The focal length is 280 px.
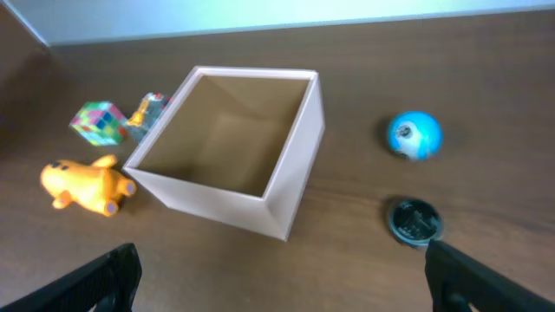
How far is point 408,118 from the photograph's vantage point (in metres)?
0.337

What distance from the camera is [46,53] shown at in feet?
2.889

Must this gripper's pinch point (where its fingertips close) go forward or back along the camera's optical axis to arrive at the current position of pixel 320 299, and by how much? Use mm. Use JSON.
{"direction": "forward", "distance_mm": 199}

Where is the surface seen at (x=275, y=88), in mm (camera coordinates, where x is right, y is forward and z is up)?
(1, 392, 92)

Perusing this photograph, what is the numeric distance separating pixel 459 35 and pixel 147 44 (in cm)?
71.8

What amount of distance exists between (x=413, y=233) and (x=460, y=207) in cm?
7.5

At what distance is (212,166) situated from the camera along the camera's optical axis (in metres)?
0.433

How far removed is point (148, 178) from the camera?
32.3 cm

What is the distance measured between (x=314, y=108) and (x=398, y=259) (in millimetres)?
202

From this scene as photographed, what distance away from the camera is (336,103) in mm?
458

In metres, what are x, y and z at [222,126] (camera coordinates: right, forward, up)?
(-0.089, 0.480, 0.048)

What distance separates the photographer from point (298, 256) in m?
0.326

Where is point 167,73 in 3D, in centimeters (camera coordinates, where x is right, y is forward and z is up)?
(-24.3, 63.5, 18.5)

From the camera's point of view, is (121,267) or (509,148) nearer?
(121,267)

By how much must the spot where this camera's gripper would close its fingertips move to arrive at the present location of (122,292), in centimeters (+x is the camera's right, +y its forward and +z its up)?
(-4.8, -0.7, -0.9)

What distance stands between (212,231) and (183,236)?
41mm

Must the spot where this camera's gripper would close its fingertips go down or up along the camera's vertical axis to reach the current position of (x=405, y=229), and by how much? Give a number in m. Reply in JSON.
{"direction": "down", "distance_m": 0.043}

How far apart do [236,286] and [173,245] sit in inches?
4.21

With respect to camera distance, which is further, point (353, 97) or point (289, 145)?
point (353, 97)

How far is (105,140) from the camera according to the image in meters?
0.515

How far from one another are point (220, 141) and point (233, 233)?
163mm

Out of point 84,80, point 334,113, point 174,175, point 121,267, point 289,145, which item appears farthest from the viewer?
point 84,80

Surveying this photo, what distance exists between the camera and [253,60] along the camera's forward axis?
1.930ft

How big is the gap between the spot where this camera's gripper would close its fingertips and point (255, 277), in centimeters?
25.2

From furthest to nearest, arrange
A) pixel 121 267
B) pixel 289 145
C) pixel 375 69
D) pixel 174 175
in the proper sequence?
pixel 375 69 > pixel 174 175 > pixel 289 145 > pixel 121 267

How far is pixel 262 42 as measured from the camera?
0.623 meters

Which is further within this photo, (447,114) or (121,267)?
(447,114)
